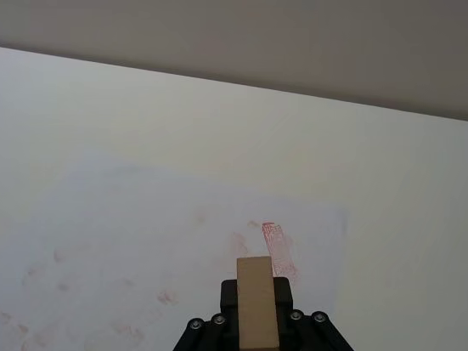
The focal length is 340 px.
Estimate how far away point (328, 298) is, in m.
0.203
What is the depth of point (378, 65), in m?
0.297
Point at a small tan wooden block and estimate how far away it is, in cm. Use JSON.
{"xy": [259, 336], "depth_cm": 14.7}
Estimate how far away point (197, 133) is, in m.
0.304
